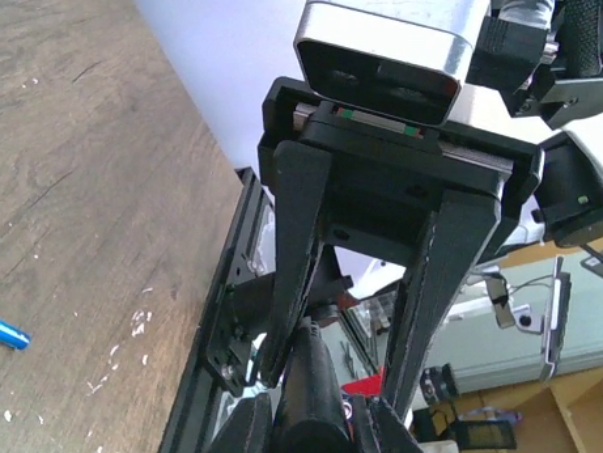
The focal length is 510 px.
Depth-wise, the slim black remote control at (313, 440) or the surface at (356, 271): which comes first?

The slim black remote control at (313, 440), by the look of it.

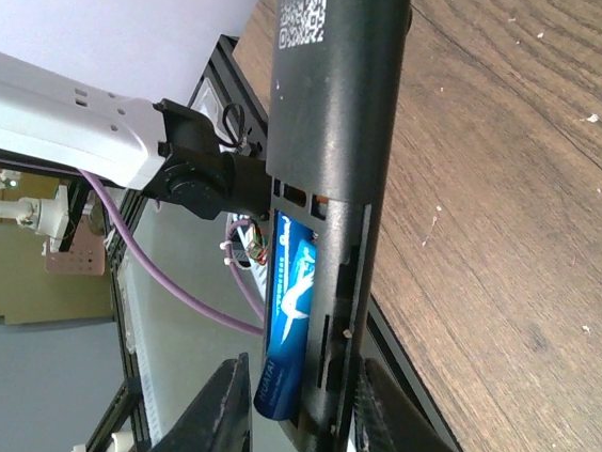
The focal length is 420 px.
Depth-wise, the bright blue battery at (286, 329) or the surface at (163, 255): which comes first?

The bright blue battery at (286, 329), by the look of it.

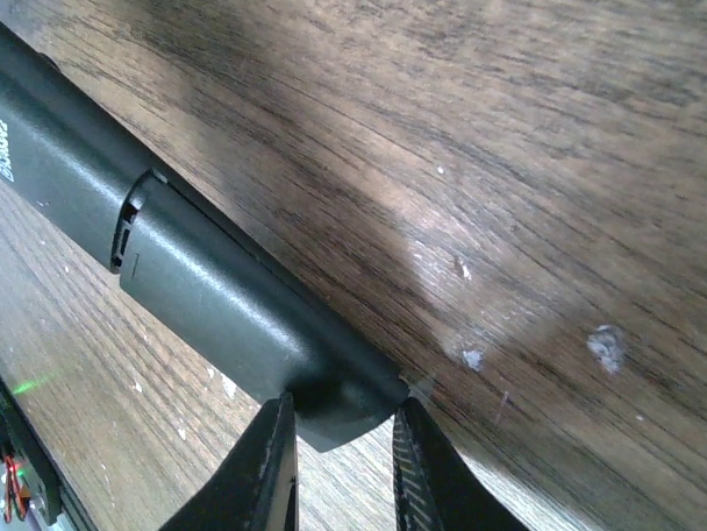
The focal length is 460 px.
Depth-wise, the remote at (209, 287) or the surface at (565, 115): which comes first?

The surface at (565, 115), by the look of it.

